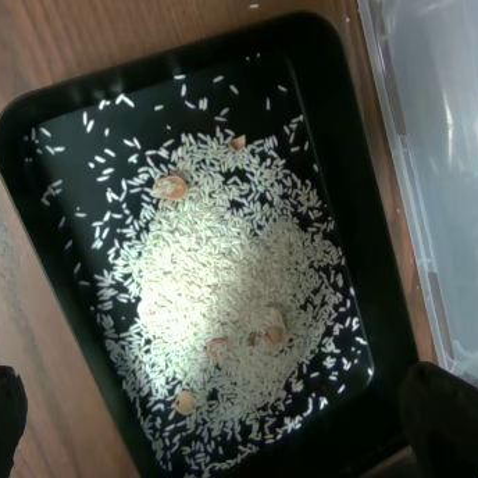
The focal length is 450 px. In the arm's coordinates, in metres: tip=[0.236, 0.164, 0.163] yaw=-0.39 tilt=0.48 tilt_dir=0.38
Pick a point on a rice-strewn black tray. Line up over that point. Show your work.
Rice-strewn black tray: at (278, 60)
Spot straight below the gripper: (101, 248)
Gap right in the picture ≈ 0.108 m
Gap up in the picture ≈ 0.113 m
Picture right, in the arm's axes = (cos(yaw), sin(yaw)) = (cos(-0.39), sin(-0.39)) = (0.925, -0.380)
Picture up, in the arm's axes = (-sin(yaw), cos(yaw)) = (0.380, 0.925)
Move = gap right × picture right + gap up × picture up = 0.108 × (0.925, -0.380) + 0.113 × (0.380, 0.925) = (0.143, 0.063) m
Goal = tip + move = (0.236, 0.164) + (0.143, 0.063) = (0.379, 0.227) m
Distance to move = √(0.143² + 0.063²) = 0.156 m
Already lined up (within 0.02 m)? 0.156 ≥ 0.02, so no
